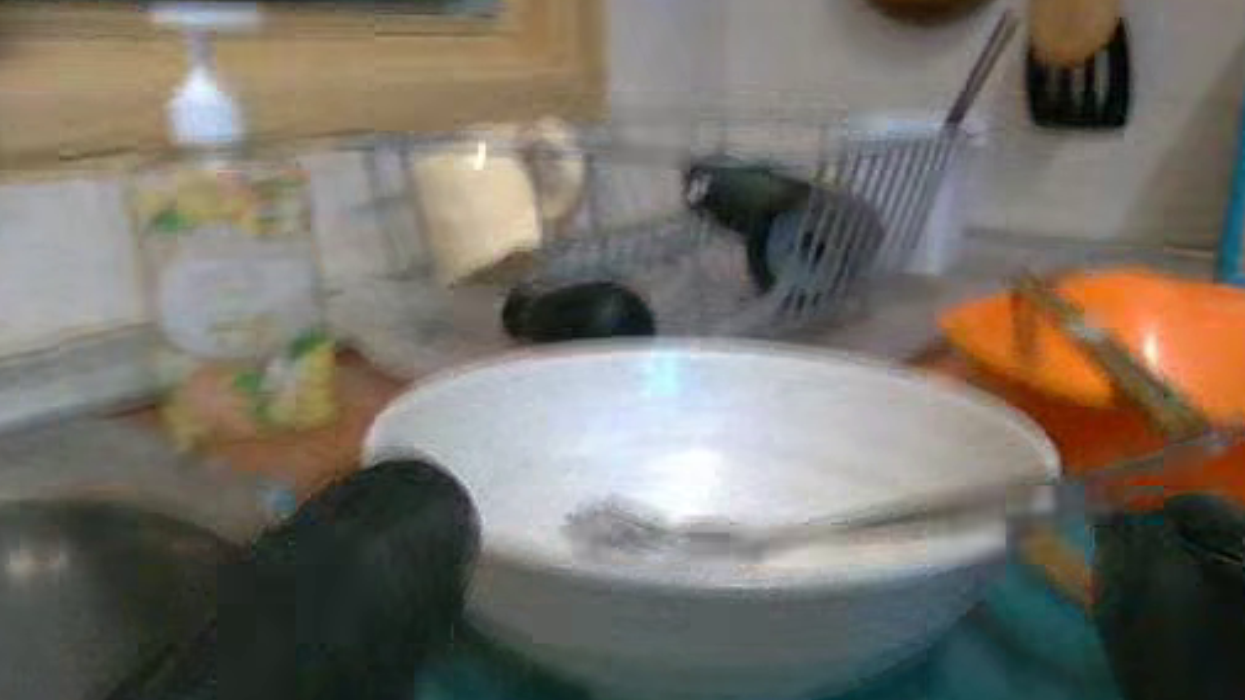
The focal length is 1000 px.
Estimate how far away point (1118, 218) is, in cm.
76.7
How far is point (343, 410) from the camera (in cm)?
49.2
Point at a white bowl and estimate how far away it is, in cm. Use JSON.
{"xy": [743, 432], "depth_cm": 31.6}
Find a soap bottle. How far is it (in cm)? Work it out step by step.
Position in the image: (223, 213)
Endpoints: (189, 6), (257, 435)
Size in the image = sqrt((257 - 189)**2 + (435 - 6)**2) = 434 px
Physical size ~ 18.3 cm
Depth = focal length * physical size / size in the image = 1000 * 18.3 / 434 = 42.2 cm
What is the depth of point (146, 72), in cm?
52.7
